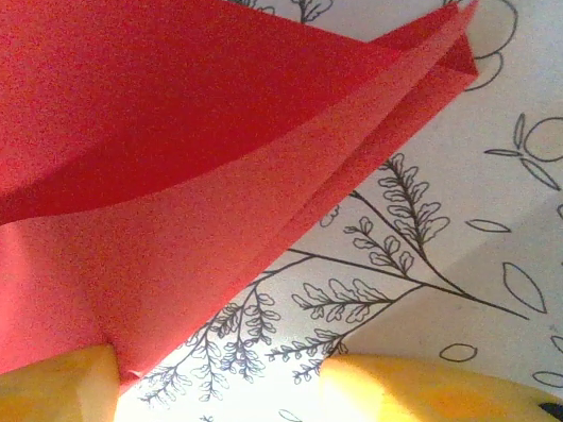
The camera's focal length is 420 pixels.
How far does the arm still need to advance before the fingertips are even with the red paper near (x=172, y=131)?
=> About 0.5 centimeters
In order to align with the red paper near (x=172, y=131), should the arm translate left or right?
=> Left
